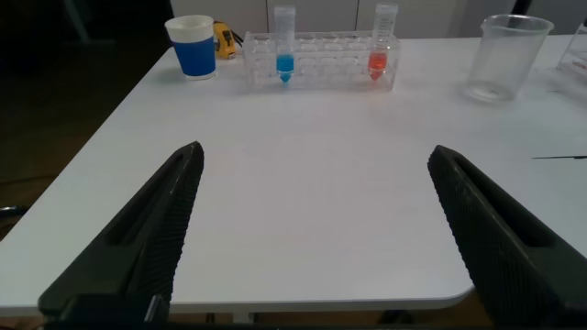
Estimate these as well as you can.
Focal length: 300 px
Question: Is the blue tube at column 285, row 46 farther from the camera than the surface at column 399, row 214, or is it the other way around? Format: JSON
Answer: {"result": "blue tube at column 285, row 46"}

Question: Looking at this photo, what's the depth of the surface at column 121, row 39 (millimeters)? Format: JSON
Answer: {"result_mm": 2967}

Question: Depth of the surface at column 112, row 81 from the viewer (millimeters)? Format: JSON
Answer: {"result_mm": 2288}

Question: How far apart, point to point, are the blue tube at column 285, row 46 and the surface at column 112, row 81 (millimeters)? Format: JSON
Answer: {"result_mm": 2330}

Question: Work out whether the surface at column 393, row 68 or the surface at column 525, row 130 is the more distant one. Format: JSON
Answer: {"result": "surface at column 393, row 68"}

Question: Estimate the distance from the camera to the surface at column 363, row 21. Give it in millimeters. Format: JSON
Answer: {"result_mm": 1291}

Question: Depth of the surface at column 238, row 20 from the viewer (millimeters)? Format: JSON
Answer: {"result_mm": 1278}

